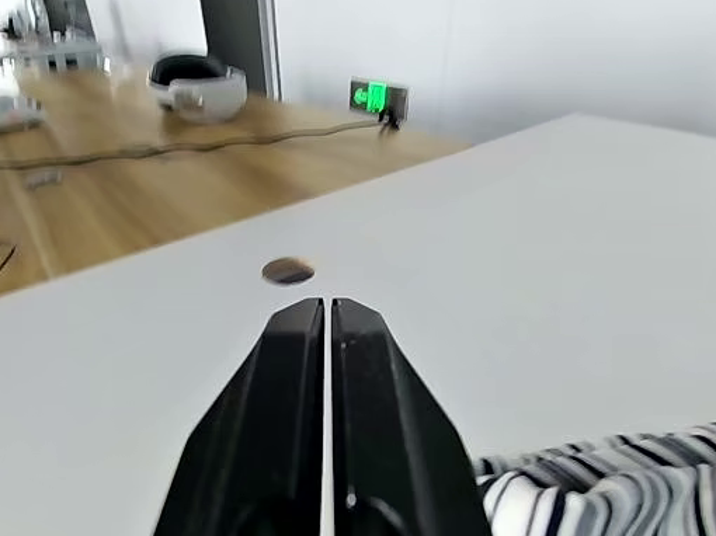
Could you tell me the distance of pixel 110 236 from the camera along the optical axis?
0.452 meters

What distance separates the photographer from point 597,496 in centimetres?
19.6

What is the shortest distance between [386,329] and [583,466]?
195 millimetres

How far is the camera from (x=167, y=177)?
60.3 cm

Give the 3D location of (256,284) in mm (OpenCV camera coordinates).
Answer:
(-89, 14, 366)

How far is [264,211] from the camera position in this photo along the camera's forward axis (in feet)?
1.679

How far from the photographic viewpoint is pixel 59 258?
40.7cm

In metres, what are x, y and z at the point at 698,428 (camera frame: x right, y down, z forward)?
(0.190, 0.090, 0.241)

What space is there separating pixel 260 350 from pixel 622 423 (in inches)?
9.99

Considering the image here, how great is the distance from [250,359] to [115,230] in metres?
0.468

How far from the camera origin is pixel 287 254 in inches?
16.16

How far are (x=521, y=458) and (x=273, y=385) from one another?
0.679ft

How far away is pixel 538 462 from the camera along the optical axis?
22.1 centimetres

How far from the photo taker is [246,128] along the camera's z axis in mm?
834

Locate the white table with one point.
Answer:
(560, 253)

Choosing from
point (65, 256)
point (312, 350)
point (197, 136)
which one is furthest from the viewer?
point (197, 136)

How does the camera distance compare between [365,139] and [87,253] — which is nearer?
[87,253]

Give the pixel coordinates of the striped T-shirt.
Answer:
(645, 505)

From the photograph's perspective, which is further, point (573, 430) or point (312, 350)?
point (573, 430)
